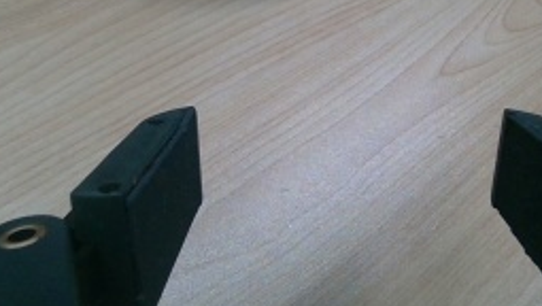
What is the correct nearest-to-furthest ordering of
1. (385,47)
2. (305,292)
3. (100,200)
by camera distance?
(100,200)
(305,292)
(385,47)

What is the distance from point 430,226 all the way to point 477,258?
16mm

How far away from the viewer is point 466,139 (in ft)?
0.542

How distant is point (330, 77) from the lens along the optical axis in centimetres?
18.6

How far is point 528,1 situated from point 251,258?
18.1 cm

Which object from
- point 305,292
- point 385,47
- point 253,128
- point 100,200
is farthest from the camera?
point 385,47

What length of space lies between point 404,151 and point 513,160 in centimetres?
7.4

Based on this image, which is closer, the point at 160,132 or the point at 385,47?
the point at 160,132

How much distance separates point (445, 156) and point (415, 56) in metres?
0.052

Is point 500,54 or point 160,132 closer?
point 160,132

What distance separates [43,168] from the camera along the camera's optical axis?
0.168m

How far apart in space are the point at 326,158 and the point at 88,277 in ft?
0.344

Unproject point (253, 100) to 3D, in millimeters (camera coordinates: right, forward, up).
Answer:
(-6, 181, 21)

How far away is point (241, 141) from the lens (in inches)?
6.70

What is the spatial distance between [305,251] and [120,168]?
0.268ft

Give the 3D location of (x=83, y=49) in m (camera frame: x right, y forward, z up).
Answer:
(-0.081, 0.203, 0.045)

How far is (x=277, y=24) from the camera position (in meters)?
0.207

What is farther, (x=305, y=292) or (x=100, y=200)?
(x=305, y=292)

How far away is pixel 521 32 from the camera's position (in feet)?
0.647

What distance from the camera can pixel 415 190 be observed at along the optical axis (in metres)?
0.155

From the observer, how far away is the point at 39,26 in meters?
0.213

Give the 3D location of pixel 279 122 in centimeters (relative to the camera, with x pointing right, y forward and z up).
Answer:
(0.4, 17.5, 1.2)

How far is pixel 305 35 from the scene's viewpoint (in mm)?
203
